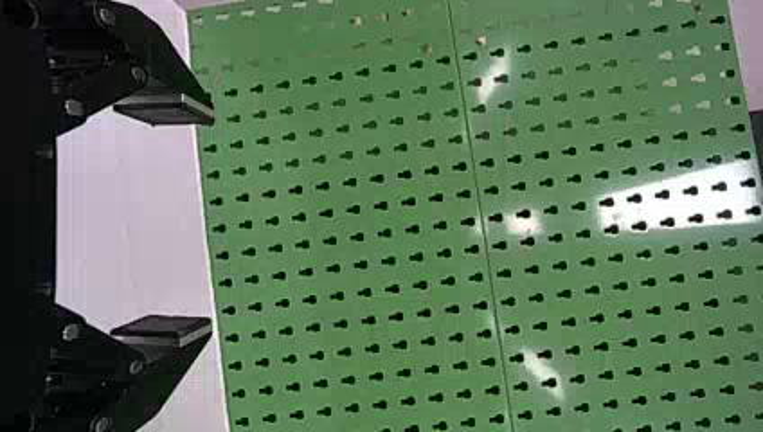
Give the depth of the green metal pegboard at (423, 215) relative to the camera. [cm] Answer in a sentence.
Measured from the camera, the green metal pegboard at (423, 215) is 69.4 cm away.

